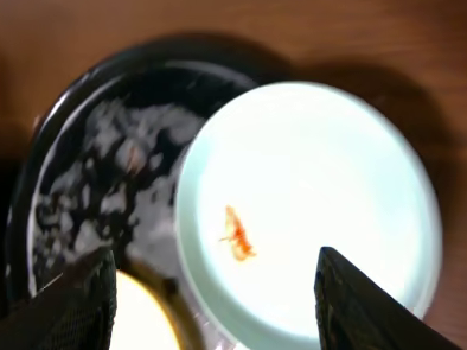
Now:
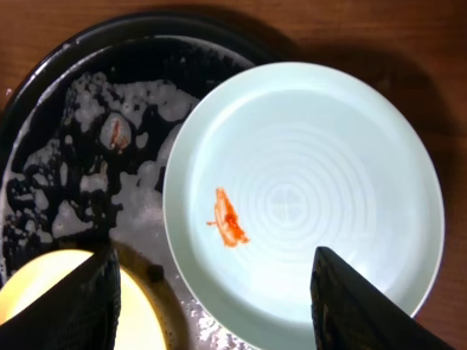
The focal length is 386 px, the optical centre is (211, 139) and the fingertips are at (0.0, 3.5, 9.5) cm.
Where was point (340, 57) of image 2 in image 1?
[338, 74]
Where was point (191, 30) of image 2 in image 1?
[197, 55]
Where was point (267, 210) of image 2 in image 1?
[273, 225]
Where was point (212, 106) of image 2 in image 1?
[218, 126]
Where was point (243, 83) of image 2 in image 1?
[245, 104]
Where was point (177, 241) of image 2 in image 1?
[189, 254]
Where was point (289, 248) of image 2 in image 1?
[295, 261]
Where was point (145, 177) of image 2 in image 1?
[159, 195]
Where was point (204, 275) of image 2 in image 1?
[215, 289]
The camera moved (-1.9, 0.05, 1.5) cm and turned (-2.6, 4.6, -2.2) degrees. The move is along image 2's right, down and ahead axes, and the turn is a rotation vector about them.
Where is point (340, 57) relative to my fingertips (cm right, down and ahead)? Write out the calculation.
In image 1: (338, 74)
Lens distortion: small
Corrected for the turn = (338, 74) rotated by (2.6, -4.6, 2.2) degrees = (308, 62)
Parallax in x = 308 - 340 = -32 px
Pixels from centre = 308 - 211 = 97 px
Depth = (focal length × move right - pixels from centre × move ahead) / parallax = (386 × (-1.9) - 97 × 1.5) / (-32) = (-733.4 - 145.5) / (-32) = -878.9 / (-32) = 27.5 cm
Right of the camera = (x - centre x) × depth / focal length = (340 - 211) × 27.5 / 386 = 9.2 cm
Down from the camera = (y - centre y) × depth / focal length = (57 - 139) × 27.5 / 386 = -5.8 cm
Offset = (right, down, depth) - fingertips = (9.2, -5.8, 27.5) - (0.0, 3.5, 9.5) = (9.2, -9.3, 18.0) cm
Would the fingertips close on that exact spot? no
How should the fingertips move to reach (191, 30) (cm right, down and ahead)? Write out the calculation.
In image 1: (197, 55)
Lens distortion: small
Corrected for the turn = (197, 55) rotated by (2.6, -4.6, 2.2) degrees = (169, 35)
Parallax in x = 169 - 191 = -22 px
Pixels from centre = 169 - 211 = -42 px
Depth = (focal length × move right - pixels from centre × move ahead) / parallax = (386 × (-1.9) - (-42) × 1.5) / (-22) = (-733.4 - (-63)) / (-22) = -670.4 / (-22) = 30.5 cm
Right of the camera = (x - centre x) × depth / focal length = (191 - 211) × 30.5 / 386 = -1.6 cm
Down from the camera = (y - centre y) × depth / focal length = (30 - 139) × 30.5 / 386 = -8.6 cm
Offset = (right, down, depth) - fingertips = (-1.6, -8.6, 30.5) - (0.0, 3.5, 9.5) = (-1.6, -12.1, 21.0) cm
Would the fingertips close on that exact spot? no
